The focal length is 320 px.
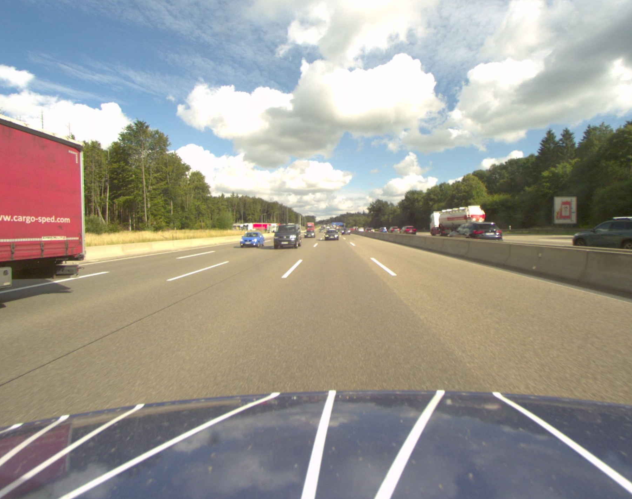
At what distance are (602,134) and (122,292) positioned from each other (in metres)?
74.8

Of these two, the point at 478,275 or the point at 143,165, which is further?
the point at 143,165

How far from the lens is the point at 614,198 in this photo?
122 ft

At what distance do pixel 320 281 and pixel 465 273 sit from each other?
193 inches

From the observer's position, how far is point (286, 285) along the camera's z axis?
9.65 metres

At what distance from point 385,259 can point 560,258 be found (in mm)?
7762

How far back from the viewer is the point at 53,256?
25.5 feet

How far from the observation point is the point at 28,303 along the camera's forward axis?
8.55m

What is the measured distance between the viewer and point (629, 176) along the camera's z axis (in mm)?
44384

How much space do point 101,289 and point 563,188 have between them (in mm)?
79199

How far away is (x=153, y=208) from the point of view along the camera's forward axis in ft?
258

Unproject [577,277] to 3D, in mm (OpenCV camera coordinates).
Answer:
(6667, 717, 7816)

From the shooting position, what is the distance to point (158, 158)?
262 feet

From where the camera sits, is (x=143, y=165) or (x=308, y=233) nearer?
(x=308, y=233)

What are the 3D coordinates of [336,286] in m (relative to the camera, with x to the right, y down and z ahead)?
(0.63, 1.03, 9.17)

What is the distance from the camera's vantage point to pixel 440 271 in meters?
11.0

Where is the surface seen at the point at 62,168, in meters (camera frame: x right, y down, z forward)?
(-6.03, -1.96, 7.92)

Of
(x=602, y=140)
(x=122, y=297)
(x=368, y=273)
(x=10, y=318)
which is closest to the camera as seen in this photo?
(x=10, y=318)

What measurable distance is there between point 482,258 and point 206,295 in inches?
422

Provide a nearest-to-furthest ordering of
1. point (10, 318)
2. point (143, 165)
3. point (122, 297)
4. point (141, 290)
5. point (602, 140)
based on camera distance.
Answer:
point (10, 318) < point (122, 297) < point (141, 290) < point (602, 140) < point (143, 165)

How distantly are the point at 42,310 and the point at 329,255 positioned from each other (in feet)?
43.9

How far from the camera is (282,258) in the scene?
18216mm

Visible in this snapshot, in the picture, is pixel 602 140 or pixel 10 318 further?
pixel 602 140
